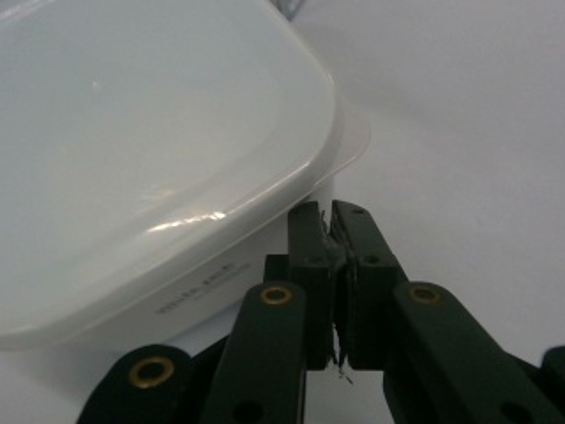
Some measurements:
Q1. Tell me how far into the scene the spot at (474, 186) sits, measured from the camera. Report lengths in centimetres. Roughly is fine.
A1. 15 cm

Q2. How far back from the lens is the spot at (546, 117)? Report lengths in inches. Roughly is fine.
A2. 6 in

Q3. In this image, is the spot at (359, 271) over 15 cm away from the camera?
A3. nope

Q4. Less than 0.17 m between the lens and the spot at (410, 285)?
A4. yep

